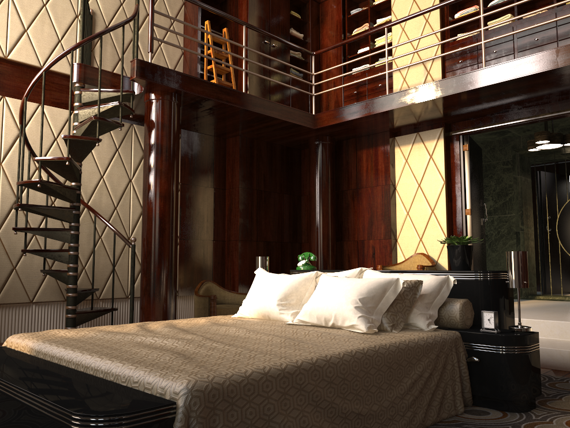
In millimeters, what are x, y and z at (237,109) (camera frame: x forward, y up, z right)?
(4974, 1014, -465)

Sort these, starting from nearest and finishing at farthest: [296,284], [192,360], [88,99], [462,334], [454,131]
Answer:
[192,360] → [462,334] → [296,284] → [88,99] → [454,131]

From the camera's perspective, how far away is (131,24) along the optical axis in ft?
17.5

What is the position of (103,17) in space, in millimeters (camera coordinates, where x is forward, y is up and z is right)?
(5116, 1963, -1808)

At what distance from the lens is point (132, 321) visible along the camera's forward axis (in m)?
4.29

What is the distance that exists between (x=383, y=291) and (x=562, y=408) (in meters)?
1.03

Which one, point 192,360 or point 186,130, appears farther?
point 186,130

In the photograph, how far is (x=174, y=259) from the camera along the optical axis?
4402mm

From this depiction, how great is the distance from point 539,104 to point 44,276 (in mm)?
4806

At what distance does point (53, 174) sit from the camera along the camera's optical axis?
464 centimetres

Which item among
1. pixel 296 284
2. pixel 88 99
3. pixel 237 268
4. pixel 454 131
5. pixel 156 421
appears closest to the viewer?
pixel 156 421

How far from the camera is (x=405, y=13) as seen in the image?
19.1 feet

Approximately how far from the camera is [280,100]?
6.22 m

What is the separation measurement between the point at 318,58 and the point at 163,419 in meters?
6.04

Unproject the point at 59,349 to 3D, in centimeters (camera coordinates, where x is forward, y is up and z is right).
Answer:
(197, -52, -87)

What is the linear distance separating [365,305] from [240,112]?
10.3 feet

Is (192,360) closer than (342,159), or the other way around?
(192,360)

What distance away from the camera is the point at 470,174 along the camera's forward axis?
5.36 meters

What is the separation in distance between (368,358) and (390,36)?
510 cm

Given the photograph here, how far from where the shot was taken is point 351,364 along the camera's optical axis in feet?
6.10

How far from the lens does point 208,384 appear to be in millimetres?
1415

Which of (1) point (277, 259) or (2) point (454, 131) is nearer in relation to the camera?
(2) point (454, 131)

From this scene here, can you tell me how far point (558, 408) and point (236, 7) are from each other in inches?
208
